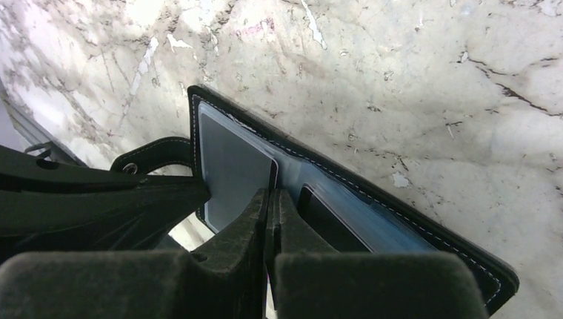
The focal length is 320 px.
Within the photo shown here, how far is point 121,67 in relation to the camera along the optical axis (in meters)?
0.22

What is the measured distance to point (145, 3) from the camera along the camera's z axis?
0.17 meters

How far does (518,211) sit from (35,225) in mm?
169

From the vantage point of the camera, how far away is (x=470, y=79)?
8.7cm

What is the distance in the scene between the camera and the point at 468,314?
3.0cm

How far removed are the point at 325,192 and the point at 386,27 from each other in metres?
0.07

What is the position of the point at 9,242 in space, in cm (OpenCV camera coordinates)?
(-10.8, 3.3, 12.8)

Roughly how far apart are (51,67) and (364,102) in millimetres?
337

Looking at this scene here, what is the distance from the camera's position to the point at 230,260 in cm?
7.1

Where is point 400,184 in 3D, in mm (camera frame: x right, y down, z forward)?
(43, 9, 114)

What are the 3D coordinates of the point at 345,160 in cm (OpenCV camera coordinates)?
(2.5, 0.0, 12.6)

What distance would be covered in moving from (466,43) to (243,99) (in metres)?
0.10

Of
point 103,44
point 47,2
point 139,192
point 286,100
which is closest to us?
point 286,100

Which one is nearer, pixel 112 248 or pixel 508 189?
pixel 508 189

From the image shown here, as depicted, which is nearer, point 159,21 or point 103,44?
point 159,21

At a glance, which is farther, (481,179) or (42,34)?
(42,34)

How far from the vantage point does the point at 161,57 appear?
0.18m

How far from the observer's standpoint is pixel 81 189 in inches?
6.06

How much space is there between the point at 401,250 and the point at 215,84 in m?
0.11

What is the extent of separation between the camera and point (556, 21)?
0.07 m

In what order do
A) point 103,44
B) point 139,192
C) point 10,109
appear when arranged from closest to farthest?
point 139,192
point 103,44
point 10,109

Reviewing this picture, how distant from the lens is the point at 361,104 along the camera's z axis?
0.366 feet

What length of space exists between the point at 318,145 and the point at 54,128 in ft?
1.35
